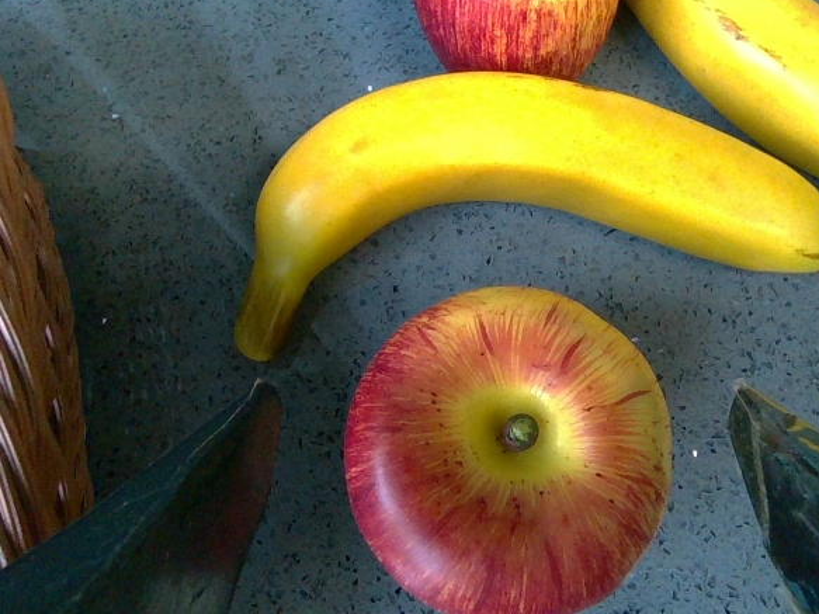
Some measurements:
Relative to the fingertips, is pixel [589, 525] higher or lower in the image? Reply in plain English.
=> Pixel [589, 525] is lower in the image.
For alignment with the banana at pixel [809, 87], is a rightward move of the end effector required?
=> Yes.
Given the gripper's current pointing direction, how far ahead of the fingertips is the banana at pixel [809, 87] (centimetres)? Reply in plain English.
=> Depth-wise, along the approach, the banana at pixel [809, 87] lies in front of the fingers by 10.4 centimetres.
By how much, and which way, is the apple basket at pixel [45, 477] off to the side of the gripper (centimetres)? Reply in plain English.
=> The lateral shift required before the jaws line up with the apple basket at pixel [45, 477] is 9.3 centimetres left.
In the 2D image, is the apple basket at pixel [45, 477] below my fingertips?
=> Yes.
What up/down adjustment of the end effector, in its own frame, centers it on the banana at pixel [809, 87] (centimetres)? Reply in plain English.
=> The up/down move of the end effector in its own frame that lines it up with the banana at pixel [809, 87] is 3.6 centimetres up.
